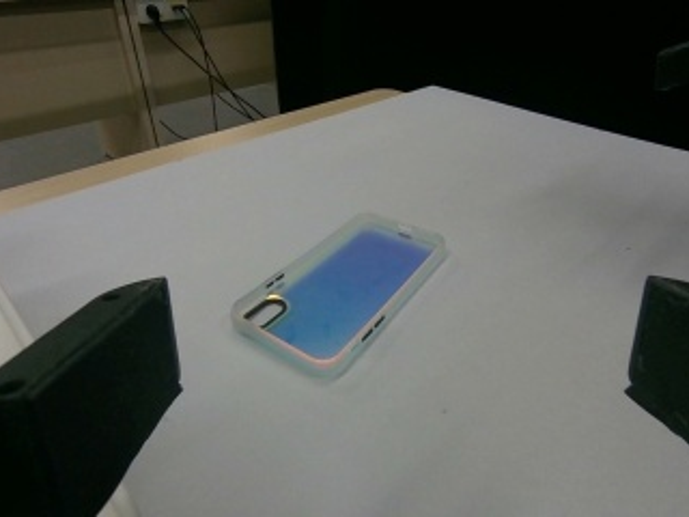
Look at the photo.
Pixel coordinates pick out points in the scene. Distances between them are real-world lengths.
Next, the distance between the spot at <205, 375> and the spot at <257, 244>. 12.4 cm.
Looking from the camera, how much further away is the spot at <280, 210> than the spot at <375, 462>? 18.5 cm.
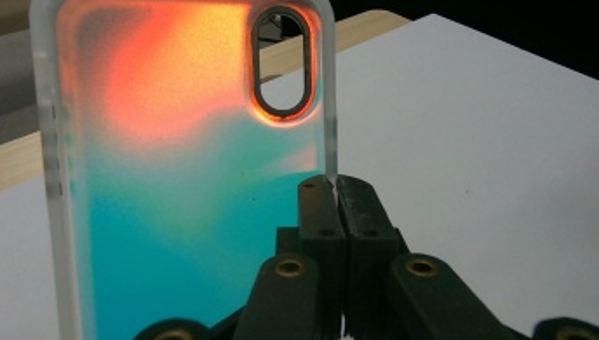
Next, the distance between the spot at <110, 102> and the spot at <269, 63>. 38.4 cm.
Looking from the camera, how much further away is the spot at <394, 138> than the spot at <110, 102>? 24.0 cm.
